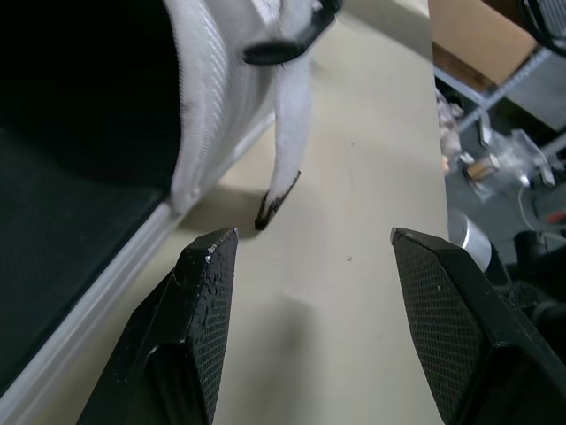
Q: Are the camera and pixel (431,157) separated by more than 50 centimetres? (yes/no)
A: no
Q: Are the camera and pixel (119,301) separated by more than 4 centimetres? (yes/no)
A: yes
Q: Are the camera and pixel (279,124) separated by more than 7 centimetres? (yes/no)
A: yes
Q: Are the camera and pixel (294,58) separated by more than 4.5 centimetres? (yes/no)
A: yes
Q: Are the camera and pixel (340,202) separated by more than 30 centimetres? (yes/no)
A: no
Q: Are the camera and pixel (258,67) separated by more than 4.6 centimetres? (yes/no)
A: yes
